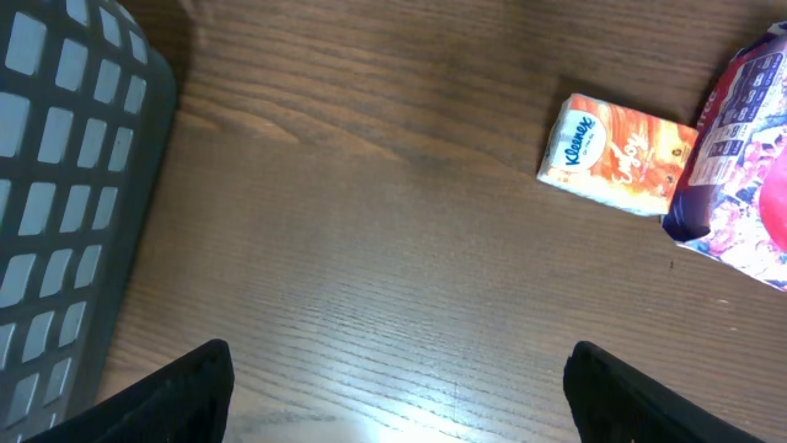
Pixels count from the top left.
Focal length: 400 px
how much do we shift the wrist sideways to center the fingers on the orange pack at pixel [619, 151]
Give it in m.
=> 0.129 meters right.
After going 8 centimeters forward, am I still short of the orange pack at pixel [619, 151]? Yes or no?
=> Yes.
